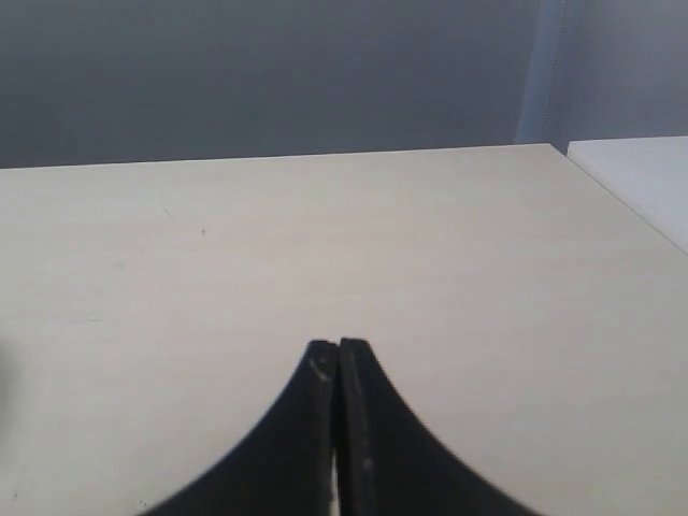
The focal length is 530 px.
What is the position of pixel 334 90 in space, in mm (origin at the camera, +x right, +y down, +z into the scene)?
(-13, -245, 892)

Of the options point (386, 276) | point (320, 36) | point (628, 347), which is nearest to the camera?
point (628, 347)

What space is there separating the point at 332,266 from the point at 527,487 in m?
0.22

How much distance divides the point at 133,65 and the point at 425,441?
877 mm

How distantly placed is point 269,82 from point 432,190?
17.08 inches

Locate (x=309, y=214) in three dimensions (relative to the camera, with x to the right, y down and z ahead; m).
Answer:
(-0.033, -0.022, 0.514)

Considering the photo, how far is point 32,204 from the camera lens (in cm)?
52.9

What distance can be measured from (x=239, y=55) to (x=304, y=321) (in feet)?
1.92

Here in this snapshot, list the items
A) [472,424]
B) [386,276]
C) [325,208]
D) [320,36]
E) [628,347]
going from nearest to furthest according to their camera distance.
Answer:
[472,424] → [628,347] → [386,276] → [325,208] → [320,36]

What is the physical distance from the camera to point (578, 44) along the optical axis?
2.881 ft

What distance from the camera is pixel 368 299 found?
40.5 centimetres

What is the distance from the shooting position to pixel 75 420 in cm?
31.3

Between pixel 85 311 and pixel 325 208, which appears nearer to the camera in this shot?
pixel 85 311

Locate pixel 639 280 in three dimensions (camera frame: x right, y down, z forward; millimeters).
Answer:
(235, 34, 423)

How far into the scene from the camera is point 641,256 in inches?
17.70

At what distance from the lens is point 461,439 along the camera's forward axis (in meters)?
0.30

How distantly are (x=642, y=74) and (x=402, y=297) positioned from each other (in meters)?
0.69

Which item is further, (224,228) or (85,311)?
(224,228)

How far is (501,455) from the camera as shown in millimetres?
294

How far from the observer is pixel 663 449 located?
29.6 centimetres

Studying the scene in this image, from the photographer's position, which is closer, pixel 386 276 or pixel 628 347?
pixel 628 347

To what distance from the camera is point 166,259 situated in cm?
45.2

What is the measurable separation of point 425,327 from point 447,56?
623 millimetres
